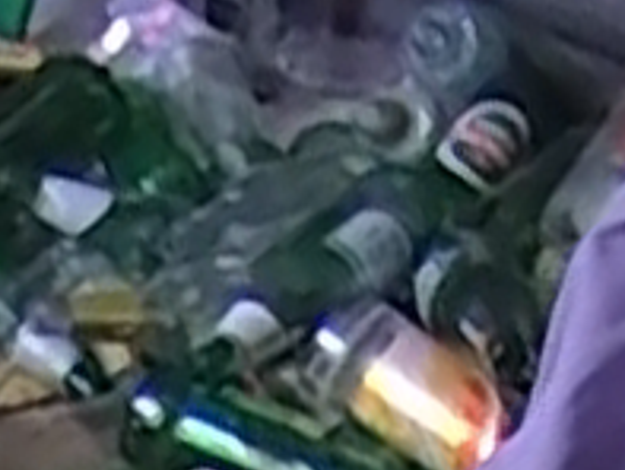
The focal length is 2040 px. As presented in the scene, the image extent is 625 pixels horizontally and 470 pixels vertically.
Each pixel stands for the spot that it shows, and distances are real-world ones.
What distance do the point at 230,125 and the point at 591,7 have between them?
0.32m

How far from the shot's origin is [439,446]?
3.774ft

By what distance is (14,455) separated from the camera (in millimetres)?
1235

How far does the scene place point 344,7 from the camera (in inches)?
70.73

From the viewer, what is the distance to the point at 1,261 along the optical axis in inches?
55.92

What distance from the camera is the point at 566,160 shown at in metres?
1.43

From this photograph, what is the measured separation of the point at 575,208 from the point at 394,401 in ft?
0.80

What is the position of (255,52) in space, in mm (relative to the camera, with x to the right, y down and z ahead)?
(-48, -153, 1717)

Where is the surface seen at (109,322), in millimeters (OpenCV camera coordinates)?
(-123, 53, 1236)

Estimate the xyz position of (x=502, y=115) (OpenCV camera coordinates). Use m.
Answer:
(0.138, -0.087, 1.504)

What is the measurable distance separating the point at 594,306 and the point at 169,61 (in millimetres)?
1281

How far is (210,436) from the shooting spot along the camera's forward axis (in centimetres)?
118.0

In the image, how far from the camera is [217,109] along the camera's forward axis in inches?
58.86

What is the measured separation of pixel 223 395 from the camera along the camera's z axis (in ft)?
3.97

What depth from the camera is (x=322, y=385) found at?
1.17 metres
